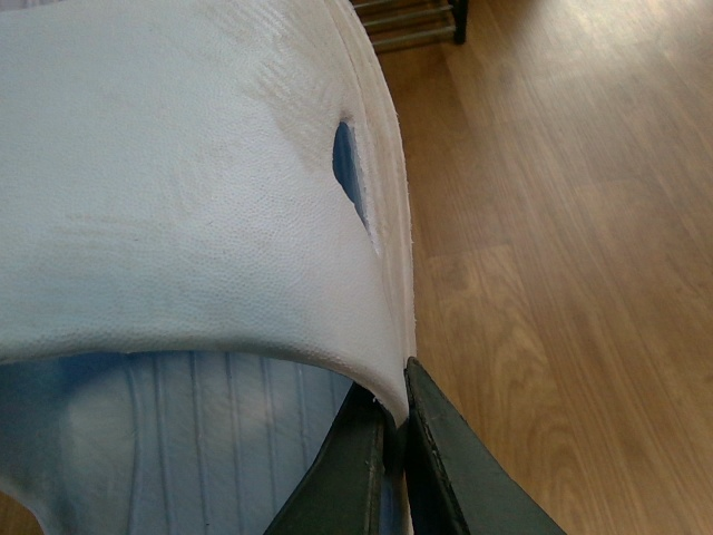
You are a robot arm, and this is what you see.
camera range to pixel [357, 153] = 0.09m
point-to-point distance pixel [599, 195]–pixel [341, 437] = 0.63m
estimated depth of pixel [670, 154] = 0.61m
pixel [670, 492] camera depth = 0.43m
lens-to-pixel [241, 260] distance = 0.06m
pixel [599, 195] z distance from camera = 0.59m
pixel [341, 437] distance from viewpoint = 0.07m
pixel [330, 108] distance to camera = 0.08m
